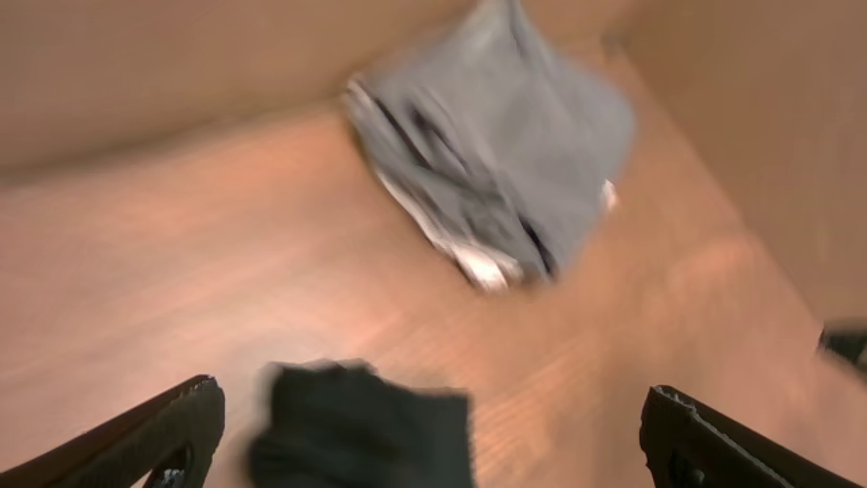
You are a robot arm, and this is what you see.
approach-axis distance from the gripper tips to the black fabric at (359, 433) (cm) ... 18
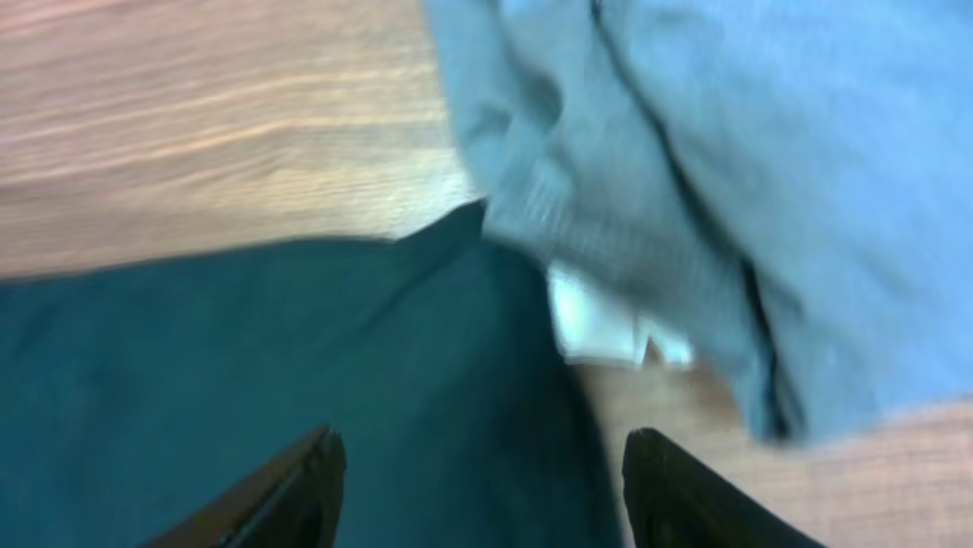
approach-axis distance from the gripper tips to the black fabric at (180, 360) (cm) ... 12
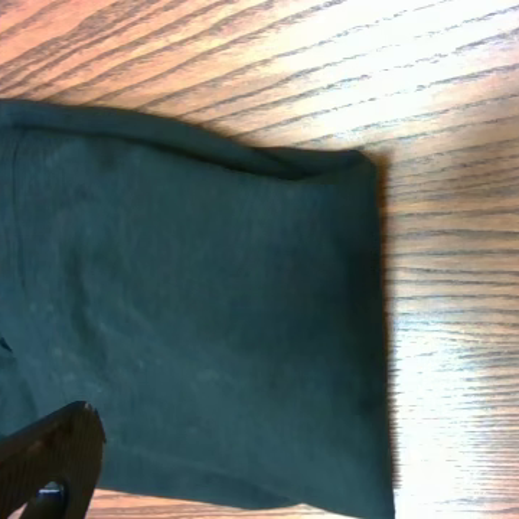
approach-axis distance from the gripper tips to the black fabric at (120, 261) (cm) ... 13
